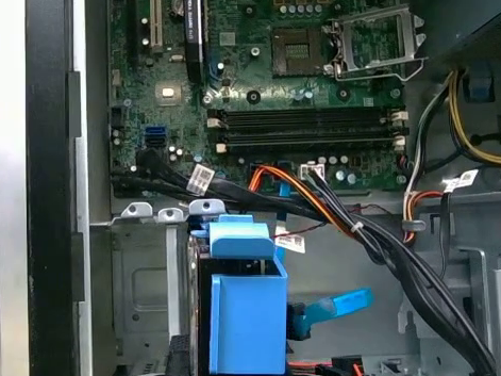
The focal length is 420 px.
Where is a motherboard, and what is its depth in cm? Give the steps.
Pixel: (259, 43)
Edge pixels: (111, 62), (405, 62)
Span in pixels = 405 − 111 = 294 px
Actual span ≈ 23.7 cm
Distance = focal length × actual span ÷ span in pixels = 420 × 23.7 ÷ 294 = 33.9 cm
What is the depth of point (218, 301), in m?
0.11
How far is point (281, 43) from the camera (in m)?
0.35
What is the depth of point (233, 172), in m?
0.35
